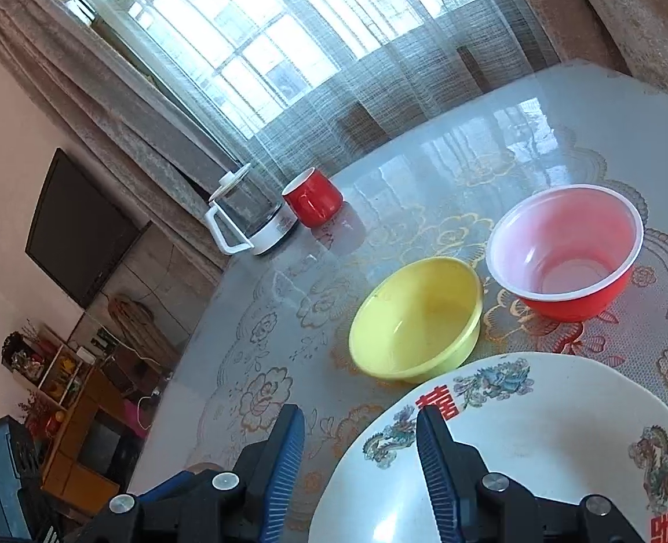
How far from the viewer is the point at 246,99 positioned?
1120 mm

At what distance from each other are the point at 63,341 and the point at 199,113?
253.7 cm

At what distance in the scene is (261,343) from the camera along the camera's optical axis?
18.95 inches

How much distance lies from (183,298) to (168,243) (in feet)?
1.11

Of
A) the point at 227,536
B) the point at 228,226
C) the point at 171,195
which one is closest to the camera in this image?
the point at 227,536

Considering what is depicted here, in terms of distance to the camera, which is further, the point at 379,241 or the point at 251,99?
the point at 251,99

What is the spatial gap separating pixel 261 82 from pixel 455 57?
623mm

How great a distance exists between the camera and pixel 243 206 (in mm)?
711

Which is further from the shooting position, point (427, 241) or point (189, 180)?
point (189, 180)

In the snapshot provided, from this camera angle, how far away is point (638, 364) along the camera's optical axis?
0.499 ft

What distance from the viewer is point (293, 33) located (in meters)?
0.96

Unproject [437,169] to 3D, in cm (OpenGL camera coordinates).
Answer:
(15.7, 16.1, -52.0)

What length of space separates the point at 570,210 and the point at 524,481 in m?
0.20

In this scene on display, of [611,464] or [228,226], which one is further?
[228,226]

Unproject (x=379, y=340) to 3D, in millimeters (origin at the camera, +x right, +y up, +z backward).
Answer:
(38, -59, -298)

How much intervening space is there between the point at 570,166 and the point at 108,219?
171.9 cm

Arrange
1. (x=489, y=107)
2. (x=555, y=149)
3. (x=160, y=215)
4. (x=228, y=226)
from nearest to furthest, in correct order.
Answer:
(x=555, y=149)
(x=489, y=107)
(x=228, y=226)
(x=160, y=215)

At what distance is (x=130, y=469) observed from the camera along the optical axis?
220.6 centimetres

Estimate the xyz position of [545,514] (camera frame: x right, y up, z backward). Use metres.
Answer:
(0.048, -0.055, -0.057)

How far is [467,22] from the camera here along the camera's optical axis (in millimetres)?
763

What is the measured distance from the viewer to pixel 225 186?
675 mm

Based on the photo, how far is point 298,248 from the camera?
2.138 feet

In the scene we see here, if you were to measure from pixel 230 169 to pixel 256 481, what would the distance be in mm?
1173
